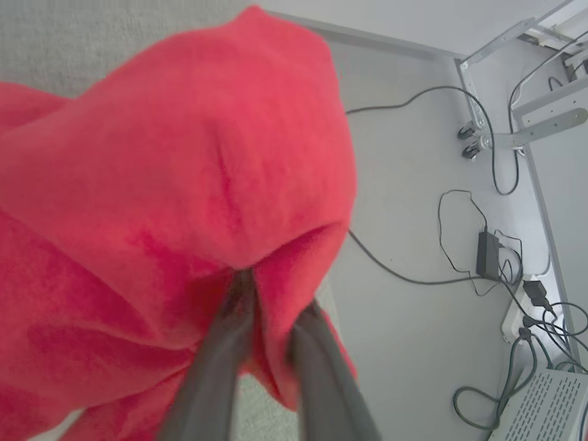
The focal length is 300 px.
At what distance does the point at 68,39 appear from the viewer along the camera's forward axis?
6.93 inches

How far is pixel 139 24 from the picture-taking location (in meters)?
0.210

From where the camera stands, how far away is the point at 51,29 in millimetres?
172

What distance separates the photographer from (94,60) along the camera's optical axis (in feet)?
0.595

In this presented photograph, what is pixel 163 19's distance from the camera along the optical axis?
0.227 metres

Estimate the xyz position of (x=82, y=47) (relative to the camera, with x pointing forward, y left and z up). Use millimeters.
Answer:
(180, 138, 114)

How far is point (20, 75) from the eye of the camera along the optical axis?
15.4cm

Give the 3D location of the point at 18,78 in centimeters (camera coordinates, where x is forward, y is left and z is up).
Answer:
(15.3, 15.8, 8.3)

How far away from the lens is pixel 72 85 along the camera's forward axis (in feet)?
0.550

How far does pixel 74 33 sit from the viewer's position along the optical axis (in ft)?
0.590

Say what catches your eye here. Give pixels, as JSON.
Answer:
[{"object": "power adapter", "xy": [486, 253]}, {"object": "garment", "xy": [115, 184]}]
